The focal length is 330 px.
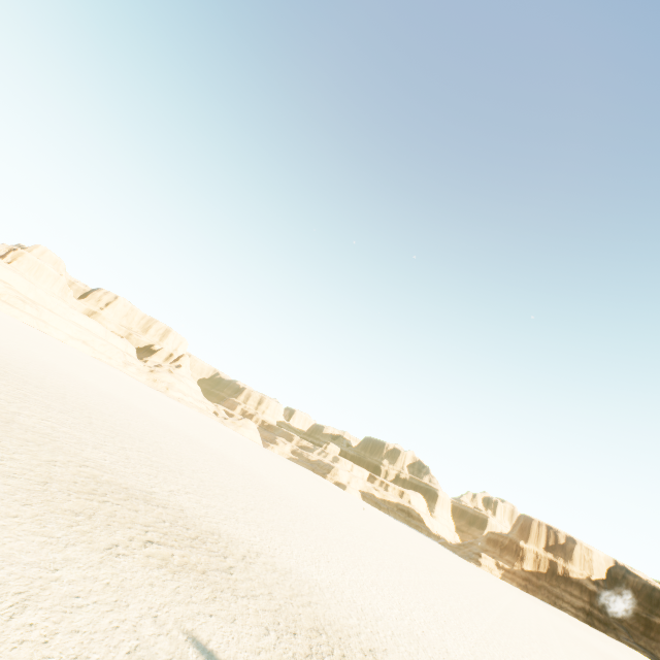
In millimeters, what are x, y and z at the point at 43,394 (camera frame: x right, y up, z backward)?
(-12595, -2837, -14523)

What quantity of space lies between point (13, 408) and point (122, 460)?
357 centimetres

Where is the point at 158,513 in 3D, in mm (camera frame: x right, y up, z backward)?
(-4309, -4594, -8281)

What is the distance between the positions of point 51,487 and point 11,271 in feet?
293

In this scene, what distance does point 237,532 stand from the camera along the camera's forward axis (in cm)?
1005

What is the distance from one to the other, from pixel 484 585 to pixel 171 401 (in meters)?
64.8

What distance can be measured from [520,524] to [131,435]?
3484 inches

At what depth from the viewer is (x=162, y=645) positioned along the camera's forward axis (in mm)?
4180

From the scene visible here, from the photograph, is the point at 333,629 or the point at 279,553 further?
the point at 279,553

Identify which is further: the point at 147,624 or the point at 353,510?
the point at 353,510

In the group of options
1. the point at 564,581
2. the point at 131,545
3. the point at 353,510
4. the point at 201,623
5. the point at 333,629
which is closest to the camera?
the point at 201,623

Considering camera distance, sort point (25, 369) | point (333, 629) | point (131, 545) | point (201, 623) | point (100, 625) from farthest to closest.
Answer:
point (25, 369), point (333, 629), point (131, 545), point (201, 623), point (100, 625)

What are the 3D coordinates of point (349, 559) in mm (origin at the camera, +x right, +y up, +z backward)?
(836, -10060, -14469)

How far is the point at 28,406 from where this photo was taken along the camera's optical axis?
11.4 meters

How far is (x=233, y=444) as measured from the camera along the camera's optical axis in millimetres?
46562

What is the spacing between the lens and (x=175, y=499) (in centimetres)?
1002

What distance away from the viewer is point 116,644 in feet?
12.6

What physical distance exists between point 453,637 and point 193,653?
11.0 m

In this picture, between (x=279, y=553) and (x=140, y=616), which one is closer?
(x=140, y=616)

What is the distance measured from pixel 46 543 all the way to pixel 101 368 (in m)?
65.9

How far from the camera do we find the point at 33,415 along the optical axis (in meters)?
10.8

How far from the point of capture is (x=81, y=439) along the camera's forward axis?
10.9 metres

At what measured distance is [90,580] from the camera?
4.64 m
